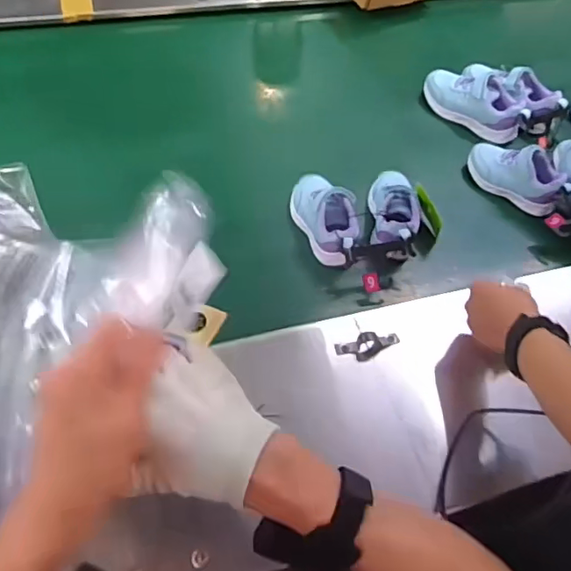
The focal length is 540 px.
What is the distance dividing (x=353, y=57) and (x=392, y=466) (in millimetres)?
824

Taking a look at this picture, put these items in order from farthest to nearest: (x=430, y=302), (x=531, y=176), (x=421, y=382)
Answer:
1. (x=531, y=176)
2. (x=430, y=302)
3. (x=421, y=382)

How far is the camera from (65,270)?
17.08 inches

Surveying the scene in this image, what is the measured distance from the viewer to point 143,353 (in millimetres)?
330

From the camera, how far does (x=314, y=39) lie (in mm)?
1106

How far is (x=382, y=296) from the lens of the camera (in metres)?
0.728

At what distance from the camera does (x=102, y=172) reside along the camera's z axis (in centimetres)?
130.6

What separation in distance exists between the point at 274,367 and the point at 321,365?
2.18 inches

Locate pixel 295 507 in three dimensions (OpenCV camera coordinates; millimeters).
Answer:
(7, 150, 367)

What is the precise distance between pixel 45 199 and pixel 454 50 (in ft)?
3.280

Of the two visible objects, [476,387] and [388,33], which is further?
[388,33]

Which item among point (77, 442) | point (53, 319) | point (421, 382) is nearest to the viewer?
point (77, 442)

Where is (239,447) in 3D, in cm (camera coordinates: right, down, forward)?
(-3.2, 11.2, 37.4)

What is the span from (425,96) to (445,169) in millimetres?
159

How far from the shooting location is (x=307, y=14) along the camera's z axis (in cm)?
117.2

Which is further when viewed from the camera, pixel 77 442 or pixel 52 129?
pixel 52 129

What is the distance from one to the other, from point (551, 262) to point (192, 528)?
62.6 centimetres

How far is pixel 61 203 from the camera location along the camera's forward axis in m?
1.329

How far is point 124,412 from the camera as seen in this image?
0.319 m

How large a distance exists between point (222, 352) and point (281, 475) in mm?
273

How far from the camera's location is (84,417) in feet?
1.000

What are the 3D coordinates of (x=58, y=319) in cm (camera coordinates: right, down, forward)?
(-17.3, 2.6, 41.2)

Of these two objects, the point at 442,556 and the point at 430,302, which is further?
the point at 430,302
